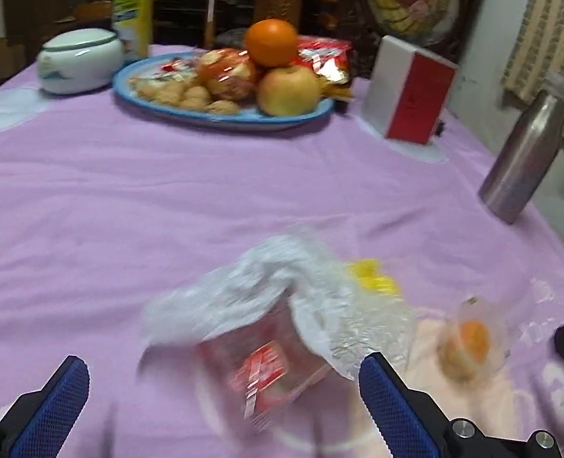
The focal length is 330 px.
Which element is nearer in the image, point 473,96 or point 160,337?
point 160,337

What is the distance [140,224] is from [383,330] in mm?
181

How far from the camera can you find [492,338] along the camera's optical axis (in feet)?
0.630

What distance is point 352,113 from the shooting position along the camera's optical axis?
508 mm

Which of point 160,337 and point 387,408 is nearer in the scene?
point 387,408

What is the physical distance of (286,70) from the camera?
38.9cm

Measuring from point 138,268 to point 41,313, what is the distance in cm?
7.1

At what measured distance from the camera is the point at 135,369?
151 mm

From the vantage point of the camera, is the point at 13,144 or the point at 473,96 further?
the point at 473,96

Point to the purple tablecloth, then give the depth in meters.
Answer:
[115,199], 0.242 meters

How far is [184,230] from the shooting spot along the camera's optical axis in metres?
0.234

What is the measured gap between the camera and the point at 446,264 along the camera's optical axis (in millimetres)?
281

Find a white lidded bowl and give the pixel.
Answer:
(79, 61)

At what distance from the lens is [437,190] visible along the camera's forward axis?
15.10 inches

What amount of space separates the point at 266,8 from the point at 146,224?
1243 millimetres

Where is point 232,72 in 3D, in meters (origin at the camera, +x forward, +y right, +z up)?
(0.374, -0.053, 0.192)

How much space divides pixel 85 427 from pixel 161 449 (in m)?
0.040

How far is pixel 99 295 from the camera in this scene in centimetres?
17.8

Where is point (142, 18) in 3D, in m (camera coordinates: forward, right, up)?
(0.431, -0.205, 0.351)

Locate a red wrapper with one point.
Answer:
(267,318)
